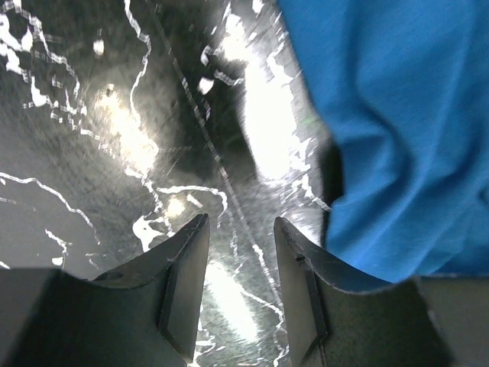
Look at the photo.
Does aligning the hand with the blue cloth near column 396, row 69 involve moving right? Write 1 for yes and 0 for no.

1

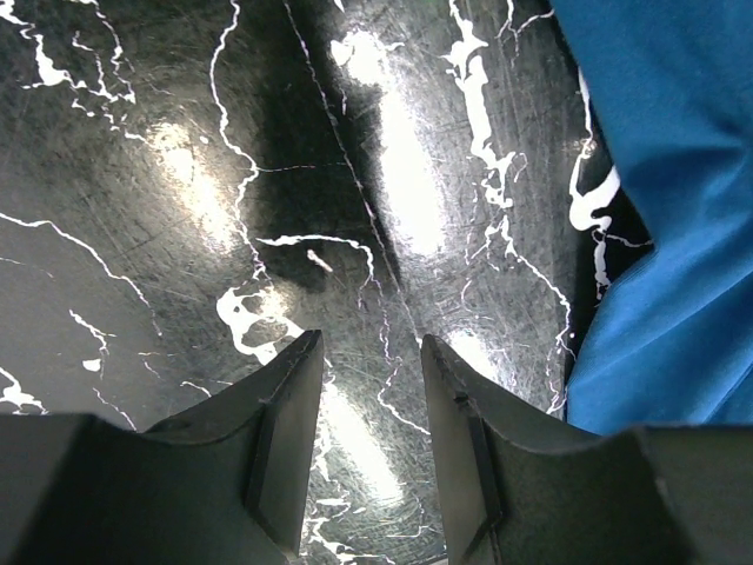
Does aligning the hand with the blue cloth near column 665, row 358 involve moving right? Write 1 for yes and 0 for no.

1

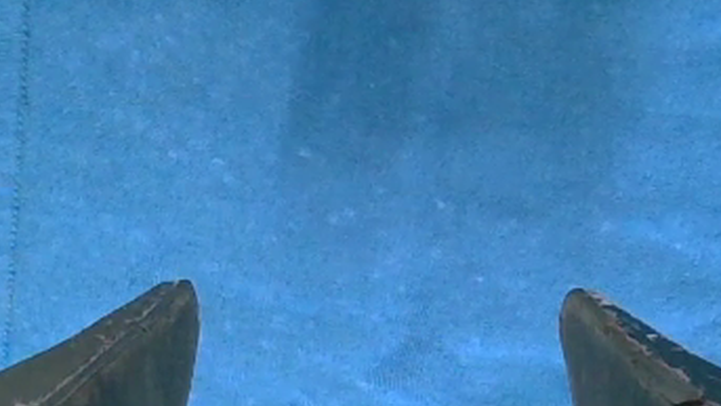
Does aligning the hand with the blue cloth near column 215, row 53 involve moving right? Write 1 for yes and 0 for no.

0

